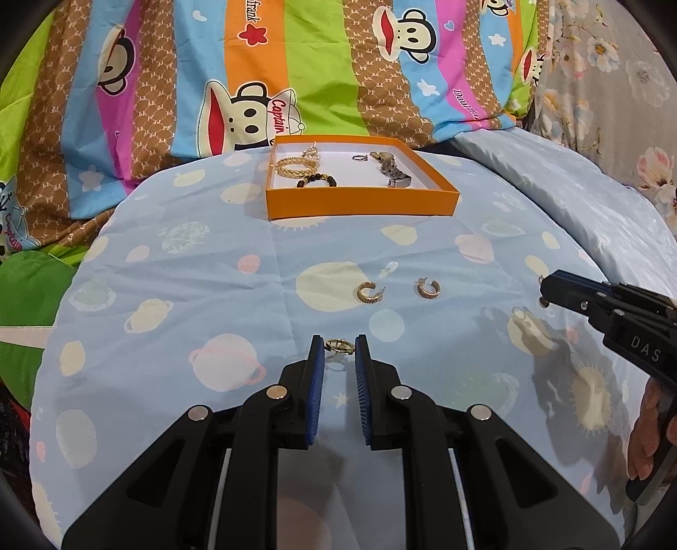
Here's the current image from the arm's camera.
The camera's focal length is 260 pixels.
Between the orange tray @ (360, 206) and the striped cartoon-monkey quilt @ (296, 76), the one closer to the camera is the orange tray.
The vector from the orange tray @ (360, 206) to the spot at (533, 246) has a length of 0.22 metres.
The depth at the watch @ (392, 169) is 0.34 metres.
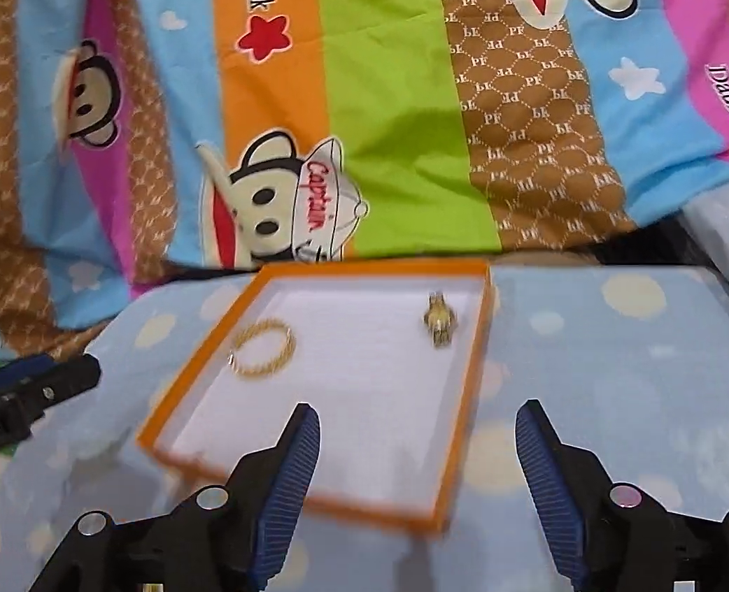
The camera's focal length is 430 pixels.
Between the orange-rimmed white tray @ (471, 367) and the gold watch @ (440, 317), the one closer to the camera is the orange-rimmed white tray.
The vector from the orange-rimmed white tray @ (471, 367) to the spot at (287, 174) has a length of 0.34 metres.
The depth at the spot at (75, 477) is 0.29 metres.
